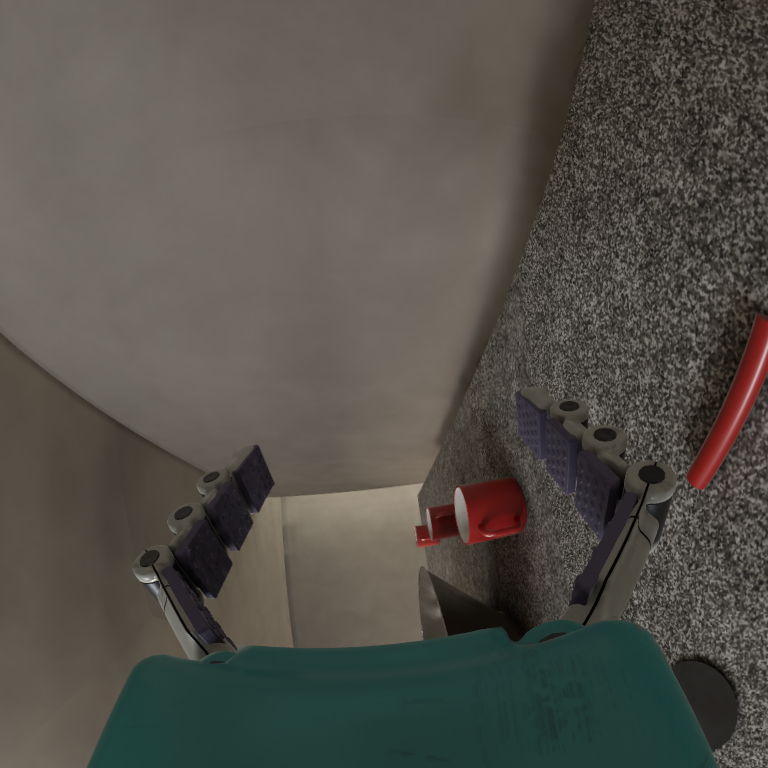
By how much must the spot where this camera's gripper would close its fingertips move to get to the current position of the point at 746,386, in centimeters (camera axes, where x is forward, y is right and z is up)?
(-3.3, 20.2, 2.4)

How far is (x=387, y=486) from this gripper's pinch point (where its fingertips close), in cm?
329.9

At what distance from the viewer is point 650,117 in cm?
14.4

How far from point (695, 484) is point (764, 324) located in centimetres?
11.6

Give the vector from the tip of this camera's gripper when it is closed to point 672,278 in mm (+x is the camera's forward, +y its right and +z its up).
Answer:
(32, 210, 103)

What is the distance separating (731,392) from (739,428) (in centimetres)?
2.4

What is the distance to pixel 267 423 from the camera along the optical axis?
1.561 m

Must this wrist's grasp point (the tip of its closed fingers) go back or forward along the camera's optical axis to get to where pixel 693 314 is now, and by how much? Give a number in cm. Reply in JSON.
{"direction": "forward", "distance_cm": 1.9}

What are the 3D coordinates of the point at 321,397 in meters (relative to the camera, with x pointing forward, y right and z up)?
(1.383, -0.255, -0.055)

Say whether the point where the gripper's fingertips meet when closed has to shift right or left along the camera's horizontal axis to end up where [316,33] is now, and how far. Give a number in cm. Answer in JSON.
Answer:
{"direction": "left", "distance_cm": 10.3}

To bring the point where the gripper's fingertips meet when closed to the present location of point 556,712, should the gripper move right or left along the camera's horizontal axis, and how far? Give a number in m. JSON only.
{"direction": "right", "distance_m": 0.017}

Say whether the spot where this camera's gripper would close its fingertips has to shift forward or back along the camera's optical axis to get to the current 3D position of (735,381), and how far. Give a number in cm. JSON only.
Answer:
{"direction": "back", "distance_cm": 2.4}

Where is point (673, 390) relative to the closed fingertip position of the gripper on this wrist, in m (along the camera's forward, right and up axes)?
(0.048, 0.218, 0.020)

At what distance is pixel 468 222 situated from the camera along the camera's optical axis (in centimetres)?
69.6

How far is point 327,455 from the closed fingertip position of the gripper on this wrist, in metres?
2.047

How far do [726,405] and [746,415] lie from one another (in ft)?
0.051

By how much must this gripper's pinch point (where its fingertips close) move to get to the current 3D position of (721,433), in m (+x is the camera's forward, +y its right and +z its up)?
(-0.013, 0.204, -0.005)

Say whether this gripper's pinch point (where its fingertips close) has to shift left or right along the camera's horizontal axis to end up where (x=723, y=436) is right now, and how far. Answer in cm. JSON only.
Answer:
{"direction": "right", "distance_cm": 20.5}

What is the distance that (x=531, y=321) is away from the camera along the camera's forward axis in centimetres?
43.2

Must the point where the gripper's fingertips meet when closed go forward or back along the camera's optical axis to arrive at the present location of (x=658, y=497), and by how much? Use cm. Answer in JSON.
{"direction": "back", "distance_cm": 8.7}
